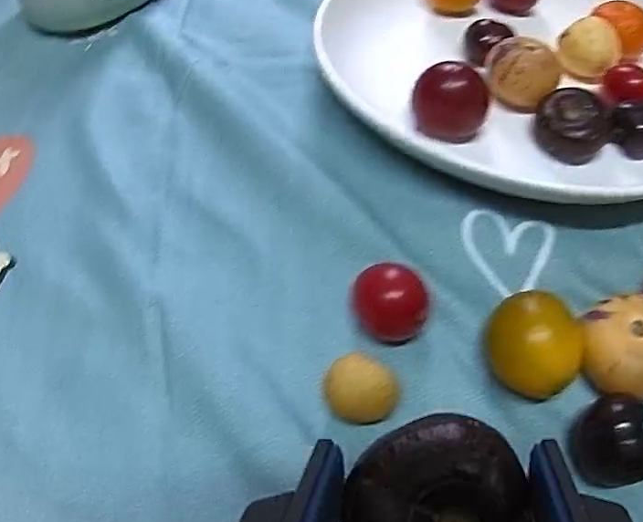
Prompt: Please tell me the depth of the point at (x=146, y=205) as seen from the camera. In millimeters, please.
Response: That's 265 millimeters.

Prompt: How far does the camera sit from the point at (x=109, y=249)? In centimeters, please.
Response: Roughly 25.2 centimeters.

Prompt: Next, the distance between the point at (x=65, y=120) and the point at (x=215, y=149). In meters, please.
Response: ~0.108 meters

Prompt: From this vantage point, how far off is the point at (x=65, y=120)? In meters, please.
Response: About 0.307 meters.

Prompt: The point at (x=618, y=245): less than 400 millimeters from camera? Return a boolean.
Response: True

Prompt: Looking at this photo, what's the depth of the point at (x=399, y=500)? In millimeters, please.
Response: Close to 104 millimeters.

